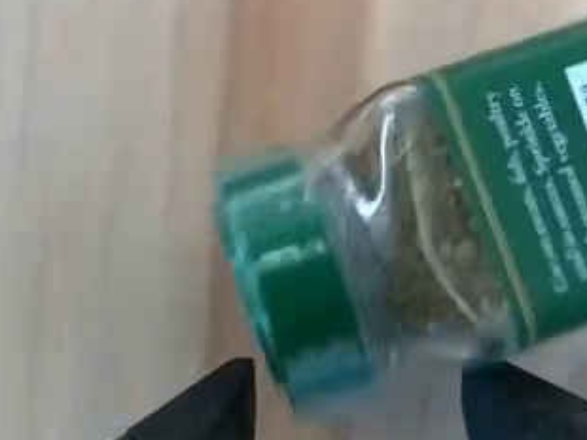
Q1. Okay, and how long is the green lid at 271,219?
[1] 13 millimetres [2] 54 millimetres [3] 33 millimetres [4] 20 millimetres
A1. 3

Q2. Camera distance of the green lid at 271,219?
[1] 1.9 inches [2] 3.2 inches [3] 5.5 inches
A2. 2

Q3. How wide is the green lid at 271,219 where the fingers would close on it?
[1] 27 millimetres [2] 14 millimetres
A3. 2

